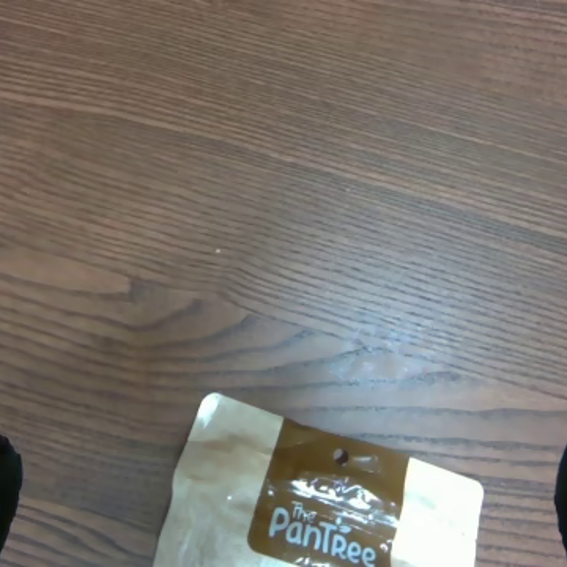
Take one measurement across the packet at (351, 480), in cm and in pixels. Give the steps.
True size ≈ 15.5 cm
Endpoints: (174, 480), (471, 480)
Size in the image = 471 − 174 = 297 px
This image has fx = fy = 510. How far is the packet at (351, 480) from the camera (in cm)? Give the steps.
Distance from the camera = focal length × true size / size in the image = 510 × 15.5 / 297 = 26.6 cm
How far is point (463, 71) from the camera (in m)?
0.306
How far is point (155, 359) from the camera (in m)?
0.274
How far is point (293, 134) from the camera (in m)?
0.296
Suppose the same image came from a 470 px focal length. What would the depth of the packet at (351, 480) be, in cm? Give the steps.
Distance from the camera = focal length × true size / size in the image = 470 × 15.5 / 297 = 24.5 cm
